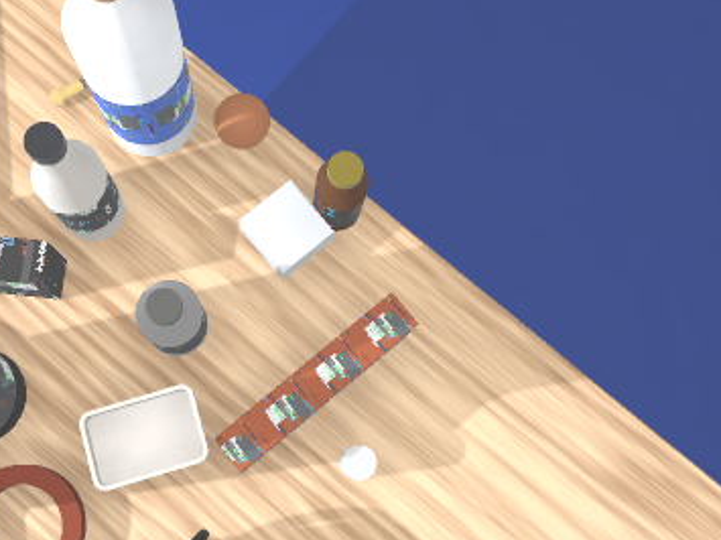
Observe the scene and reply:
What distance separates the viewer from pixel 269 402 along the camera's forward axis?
0.91m

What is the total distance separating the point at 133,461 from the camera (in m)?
0.98

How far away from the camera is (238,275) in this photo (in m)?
1.02

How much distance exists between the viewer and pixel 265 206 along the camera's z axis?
995 mm

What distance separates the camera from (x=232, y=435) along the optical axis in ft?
2.96

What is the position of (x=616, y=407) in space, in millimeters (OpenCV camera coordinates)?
(237, 127, 1027)

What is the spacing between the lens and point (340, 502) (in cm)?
99.3

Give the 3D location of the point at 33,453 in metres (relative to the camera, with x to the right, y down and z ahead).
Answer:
(-0.298, 0.167, 0.979)

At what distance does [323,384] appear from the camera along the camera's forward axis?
3.004 feet

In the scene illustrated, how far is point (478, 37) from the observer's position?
75.67 inches
